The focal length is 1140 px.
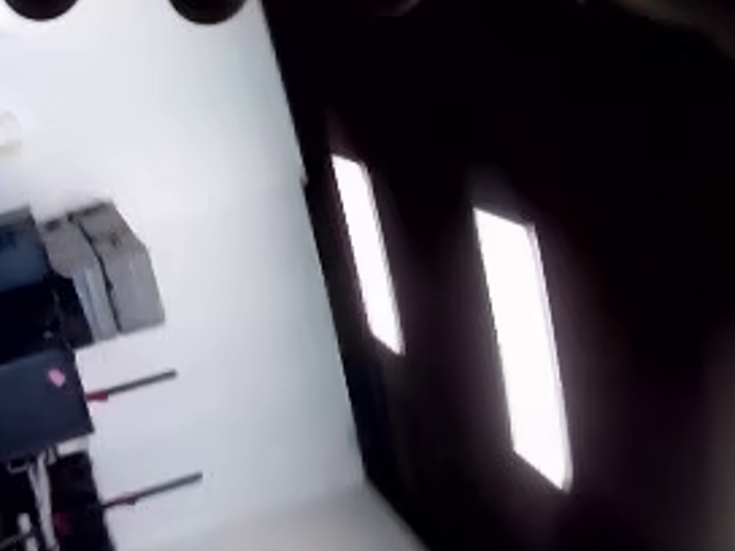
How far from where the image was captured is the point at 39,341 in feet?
13.68

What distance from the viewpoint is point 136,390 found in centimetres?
550.7

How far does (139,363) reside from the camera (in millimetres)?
5480

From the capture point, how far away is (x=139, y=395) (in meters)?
5.51
